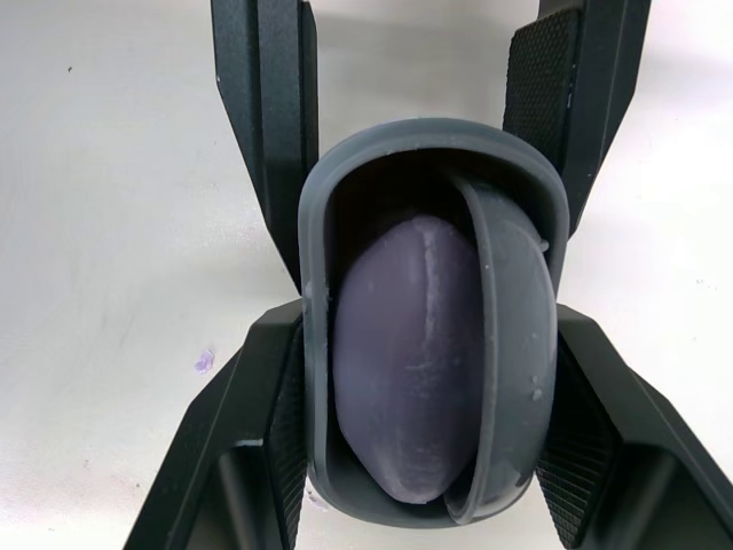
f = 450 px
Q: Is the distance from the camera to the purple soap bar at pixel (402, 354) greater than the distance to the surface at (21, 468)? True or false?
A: false
